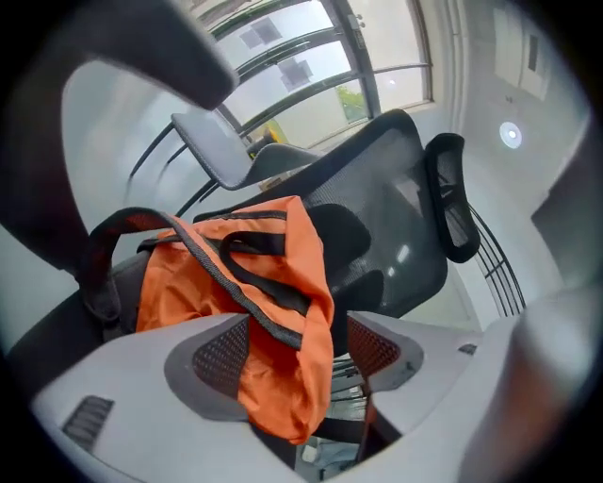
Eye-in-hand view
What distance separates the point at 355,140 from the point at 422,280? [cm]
41.5 cm

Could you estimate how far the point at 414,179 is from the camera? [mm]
271 mm

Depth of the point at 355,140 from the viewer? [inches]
9.1 in

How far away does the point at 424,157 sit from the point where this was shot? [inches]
10.2 in

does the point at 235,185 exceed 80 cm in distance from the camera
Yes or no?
no

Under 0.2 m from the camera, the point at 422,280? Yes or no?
no

